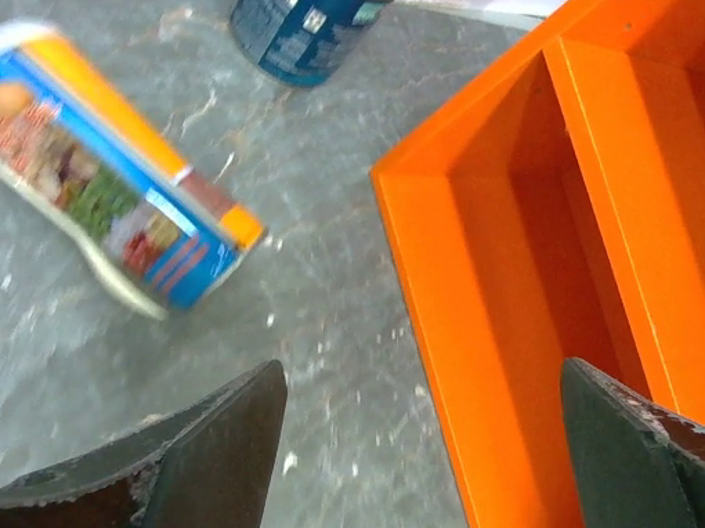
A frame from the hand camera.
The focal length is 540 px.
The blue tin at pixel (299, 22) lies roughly 286 millimeters from the fingertips.
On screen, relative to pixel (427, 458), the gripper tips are higher.
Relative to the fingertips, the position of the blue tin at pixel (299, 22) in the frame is higher.
